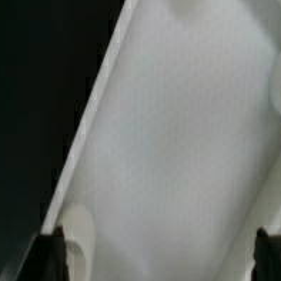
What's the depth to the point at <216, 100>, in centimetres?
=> The point at <216, 100> sits about 18.2 cm away.
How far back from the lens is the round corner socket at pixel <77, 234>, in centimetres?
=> Around 17.9 cm.
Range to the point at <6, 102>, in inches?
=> Roughly 7.1 in from the viewpoint.
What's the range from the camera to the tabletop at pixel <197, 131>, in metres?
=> It's 0.186 m away.
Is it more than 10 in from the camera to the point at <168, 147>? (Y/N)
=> N
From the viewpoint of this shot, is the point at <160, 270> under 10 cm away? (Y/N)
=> N
